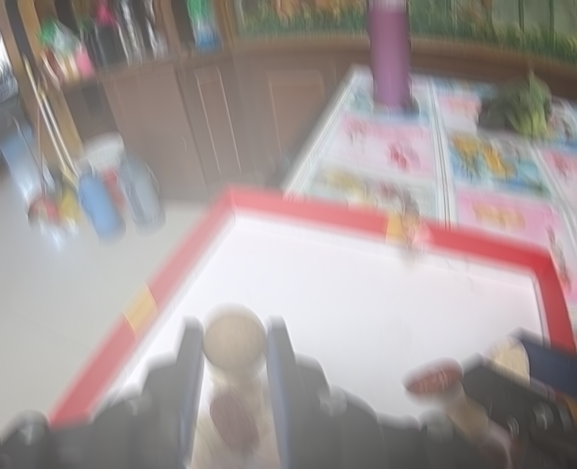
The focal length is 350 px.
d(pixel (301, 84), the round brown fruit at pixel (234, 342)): 1367mm
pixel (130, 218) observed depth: 1633mm
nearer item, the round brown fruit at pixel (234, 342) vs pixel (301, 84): the round brown fruit at pixel (234, 342)
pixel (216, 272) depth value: 243mm
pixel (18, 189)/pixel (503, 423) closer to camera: pixel (503, 423)
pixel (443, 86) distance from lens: 576mm
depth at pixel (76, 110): 1625mm
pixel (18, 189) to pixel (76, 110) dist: 1168mm
